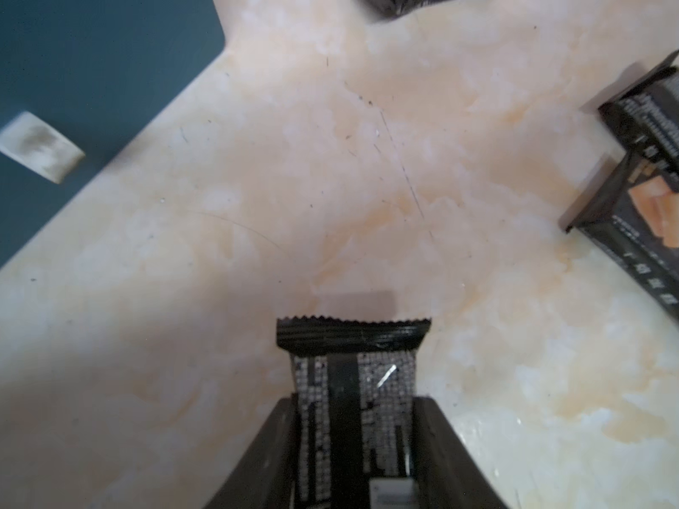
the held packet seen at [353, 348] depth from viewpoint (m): 0.096
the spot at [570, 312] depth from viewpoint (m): 0.127
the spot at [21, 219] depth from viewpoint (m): 0.122
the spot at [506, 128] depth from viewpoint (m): 0.148
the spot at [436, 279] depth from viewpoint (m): 0.129
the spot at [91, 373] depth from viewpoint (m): 0.119
